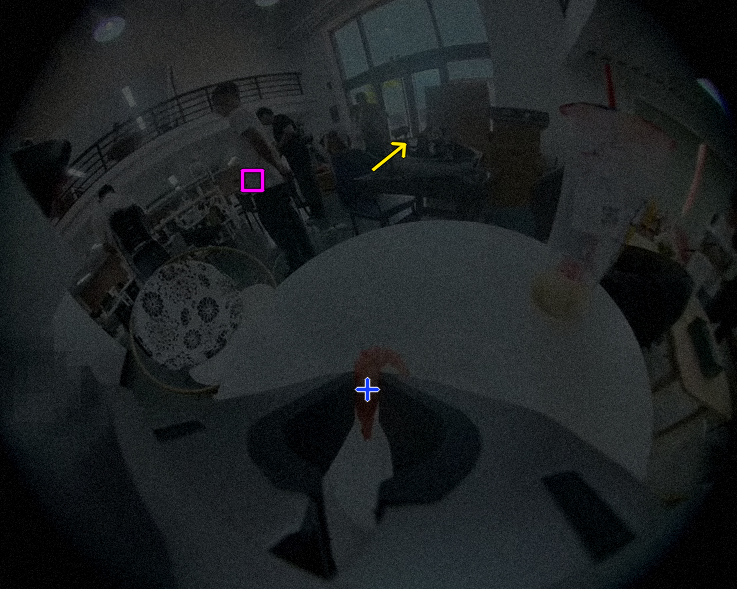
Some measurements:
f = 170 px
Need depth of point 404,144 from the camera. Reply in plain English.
Approximately 64.1 centimeters.

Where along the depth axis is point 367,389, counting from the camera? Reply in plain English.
About 10.1 centimeters from the camera.

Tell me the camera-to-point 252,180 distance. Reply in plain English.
About 91.2 centimeters from the camera.

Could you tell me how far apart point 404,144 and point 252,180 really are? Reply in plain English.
Roughly 98.4 centimeters.

